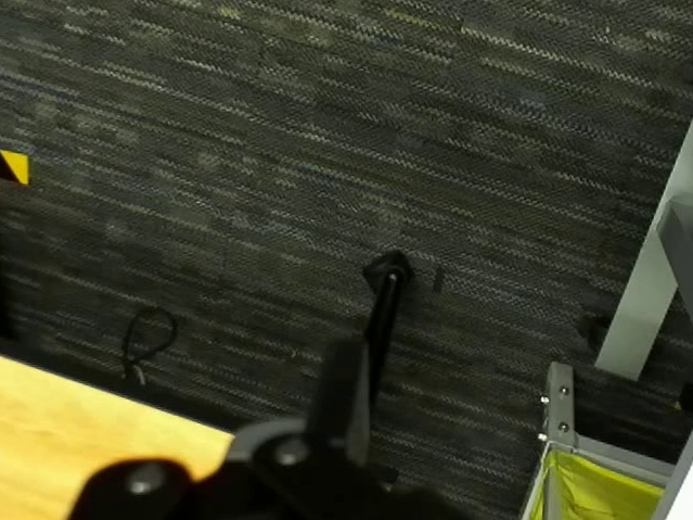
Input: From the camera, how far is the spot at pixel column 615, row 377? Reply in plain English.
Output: About 1.34 m.
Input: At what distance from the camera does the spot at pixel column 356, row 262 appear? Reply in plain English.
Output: 1.44 m from the camera.
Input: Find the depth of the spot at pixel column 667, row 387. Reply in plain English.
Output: That's 1.33 m.
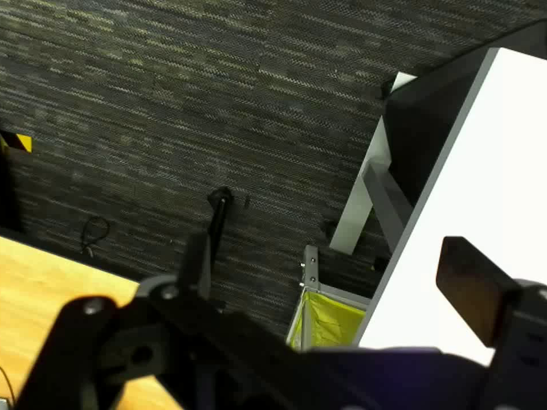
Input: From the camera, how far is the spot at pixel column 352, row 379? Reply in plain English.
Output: About 0.08 m.
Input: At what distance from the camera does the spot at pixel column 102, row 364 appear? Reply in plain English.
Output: 0.09 m from the camera.
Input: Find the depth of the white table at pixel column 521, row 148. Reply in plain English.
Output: That's 0.50 m.
